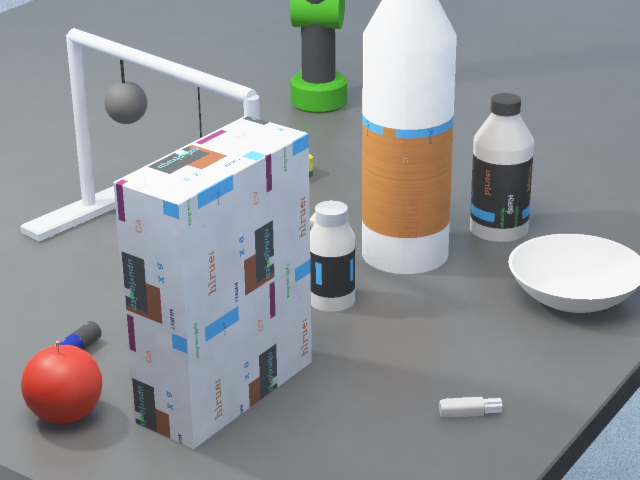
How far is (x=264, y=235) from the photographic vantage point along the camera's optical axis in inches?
44.95

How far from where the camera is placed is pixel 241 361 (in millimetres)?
1164

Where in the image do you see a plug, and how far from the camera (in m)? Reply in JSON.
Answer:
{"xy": [469, 407], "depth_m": 1.174}

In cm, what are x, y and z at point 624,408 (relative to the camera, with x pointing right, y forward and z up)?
(61.3, 284.6, -33.9)

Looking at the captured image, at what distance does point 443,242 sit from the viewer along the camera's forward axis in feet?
4.608

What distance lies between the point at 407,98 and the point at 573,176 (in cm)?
35.5

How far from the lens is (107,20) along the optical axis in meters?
2.090

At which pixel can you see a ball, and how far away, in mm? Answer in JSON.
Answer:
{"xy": [125, 102], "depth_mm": 1391}

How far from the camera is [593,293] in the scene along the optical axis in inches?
53.27

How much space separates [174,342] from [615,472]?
1.731 m

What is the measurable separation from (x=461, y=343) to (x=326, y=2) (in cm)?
58.2

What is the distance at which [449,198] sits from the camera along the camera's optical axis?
1394 mm

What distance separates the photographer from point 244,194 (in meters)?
1.104

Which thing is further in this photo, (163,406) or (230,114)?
(230,114)

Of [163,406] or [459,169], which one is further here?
[459,169]

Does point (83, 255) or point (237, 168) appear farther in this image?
point (83, 255)

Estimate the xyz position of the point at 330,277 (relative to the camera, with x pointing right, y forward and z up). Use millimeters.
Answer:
(10, 1318, -35)

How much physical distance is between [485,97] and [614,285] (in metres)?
0.508

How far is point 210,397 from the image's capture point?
1.142 metres
